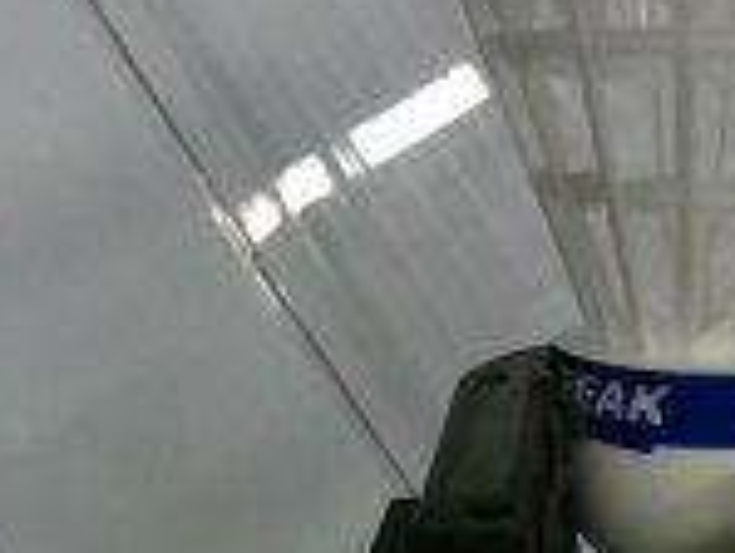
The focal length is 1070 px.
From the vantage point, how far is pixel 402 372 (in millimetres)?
255

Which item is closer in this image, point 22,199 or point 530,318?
point 530,318

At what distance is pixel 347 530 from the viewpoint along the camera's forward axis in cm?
25.1

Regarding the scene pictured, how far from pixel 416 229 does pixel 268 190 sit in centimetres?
3.6

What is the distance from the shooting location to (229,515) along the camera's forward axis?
0.256 metres

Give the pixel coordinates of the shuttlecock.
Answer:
[732,135]

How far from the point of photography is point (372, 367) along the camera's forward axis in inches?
10.07

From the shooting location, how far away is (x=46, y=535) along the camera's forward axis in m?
0.263

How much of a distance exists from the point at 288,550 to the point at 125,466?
43 mm

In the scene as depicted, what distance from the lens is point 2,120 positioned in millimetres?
280

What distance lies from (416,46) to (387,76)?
1.0 centimetres

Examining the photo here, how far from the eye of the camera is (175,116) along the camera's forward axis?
0.274 meters

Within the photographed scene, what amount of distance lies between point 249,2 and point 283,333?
0.261ft

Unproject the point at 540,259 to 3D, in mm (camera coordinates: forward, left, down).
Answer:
(253, -41, -4)

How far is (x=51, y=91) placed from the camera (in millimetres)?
280

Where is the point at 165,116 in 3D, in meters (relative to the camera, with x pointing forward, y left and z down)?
(0.274, 0.045, -0.037)
